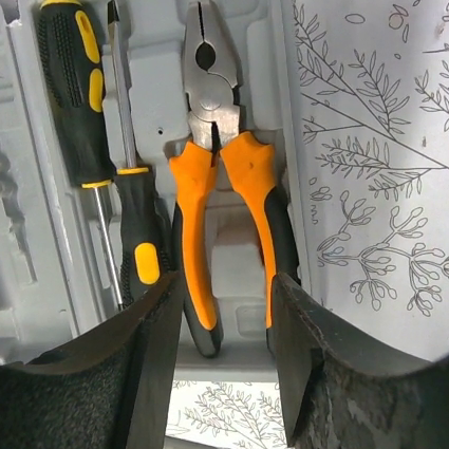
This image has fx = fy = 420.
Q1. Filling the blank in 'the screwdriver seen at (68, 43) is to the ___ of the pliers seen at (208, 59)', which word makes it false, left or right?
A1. right

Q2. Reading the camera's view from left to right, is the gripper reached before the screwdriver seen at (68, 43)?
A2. no

